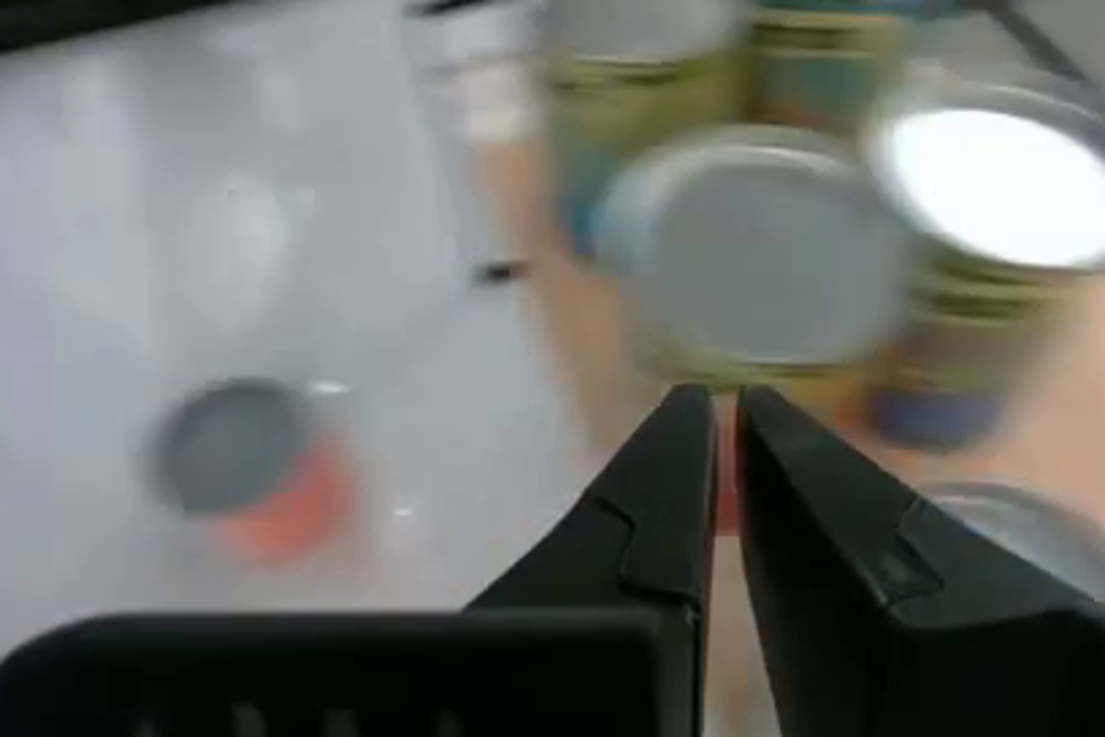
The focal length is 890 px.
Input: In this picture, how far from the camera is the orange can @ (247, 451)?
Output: Somewhere near 374 mm.
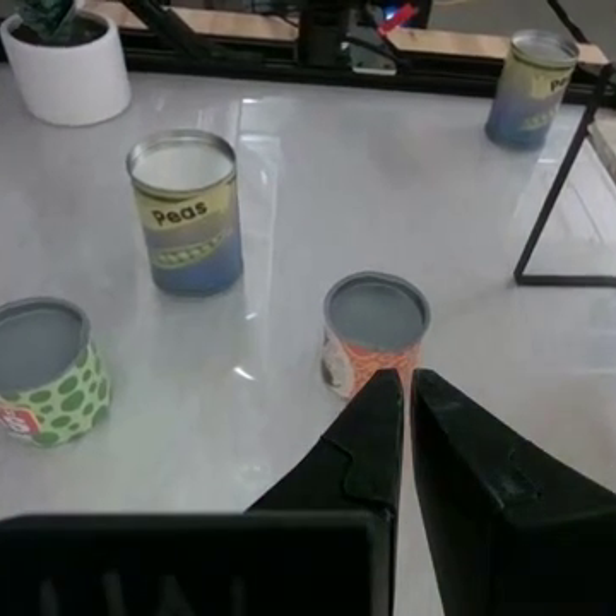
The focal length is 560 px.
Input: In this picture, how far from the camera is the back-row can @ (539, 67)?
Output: Somewhere near 518 mm.
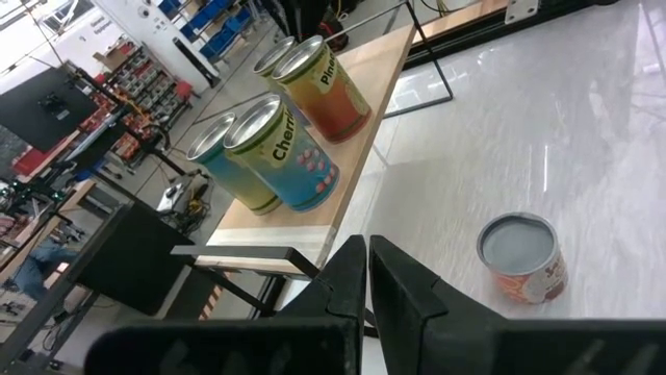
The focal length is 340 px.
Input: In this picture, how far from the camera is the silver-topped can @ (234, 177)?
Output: Somewhere near 350 mm.
